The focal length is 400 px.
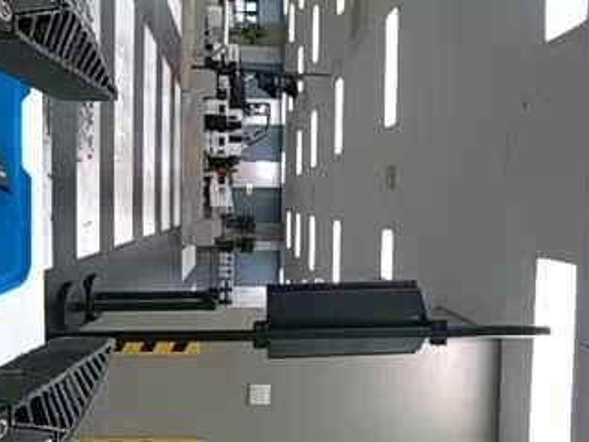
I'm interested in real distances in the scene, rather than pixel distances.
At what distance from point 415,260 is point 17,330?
3648 millimetres

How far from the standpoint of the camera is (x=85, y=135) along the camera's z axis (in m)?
2.458

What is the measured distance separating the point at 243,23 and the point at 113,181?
960.8cm

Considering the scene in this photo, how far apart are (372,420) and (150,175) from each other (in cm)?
312.1

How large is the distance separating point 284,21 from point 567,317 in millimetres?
11107

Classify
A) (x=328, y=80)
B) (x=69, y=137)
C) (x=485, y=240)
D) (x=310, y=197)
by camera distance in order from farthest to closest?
(x=310, y=197)
(x=328, y=80)
(x=485, y=240)
(x=69, y=137)

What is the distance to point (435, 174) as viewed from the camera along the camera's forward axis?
3.425 m

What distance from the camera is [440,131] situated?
333.1cm

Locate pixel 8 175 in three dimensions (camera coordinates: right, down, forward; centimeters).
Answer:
(-28.7, -4.5, 37.6)

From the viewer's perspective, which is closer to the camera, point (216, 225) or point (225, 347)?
point (225, 347)

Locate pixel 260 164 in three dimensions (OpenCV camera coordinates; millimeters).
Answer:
(-1026, -1662, 11760)

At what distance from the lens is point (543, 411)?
2213 mm

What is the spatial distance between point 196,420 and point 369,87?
425.4 centimetres

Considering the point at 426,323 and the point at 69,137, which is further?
the point at 69,137

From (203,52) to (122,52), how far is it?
14.436 feet

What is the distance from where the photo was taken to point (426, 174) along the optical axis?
359.6 centimetres

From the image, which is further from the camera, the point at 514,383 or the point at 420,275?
the point at 420,275

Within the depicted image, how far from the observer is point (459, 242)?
3.073m

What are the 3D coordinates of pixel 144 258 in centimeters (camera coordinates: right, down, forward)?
(-151.5, 38.2, 391.6)

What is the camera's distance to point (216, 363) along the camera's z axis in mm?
2343

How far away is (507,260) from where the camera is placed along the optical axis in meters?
2.534

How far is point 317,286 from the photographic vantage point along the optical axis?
1.813m

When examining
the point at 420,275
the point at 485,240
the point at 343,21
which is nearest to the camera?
the point at 485,240
